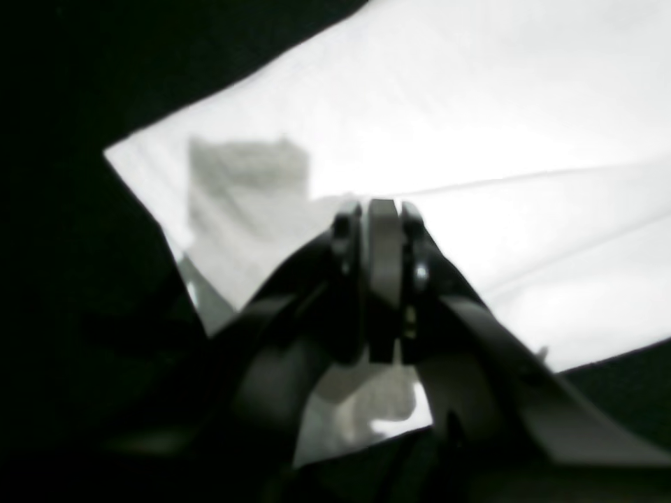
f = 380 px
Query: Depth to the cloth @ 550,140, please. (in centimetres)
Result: Approximately 15.5 centimetres.
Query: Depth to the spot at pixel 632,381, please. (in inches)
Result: Approximately 6.1 inches.
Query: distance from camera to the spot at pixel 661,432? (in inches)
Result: Approximately 6.1 inches.
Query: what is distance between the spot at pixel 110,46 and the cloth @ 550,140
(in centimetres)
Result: Approximately 19.3 centimetres.
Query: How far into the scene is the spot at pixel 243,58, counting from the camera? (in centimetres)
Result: Approximately 16.7 centimetres.
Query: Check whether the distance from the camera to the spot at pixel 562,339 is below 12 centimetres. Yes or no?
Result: No.
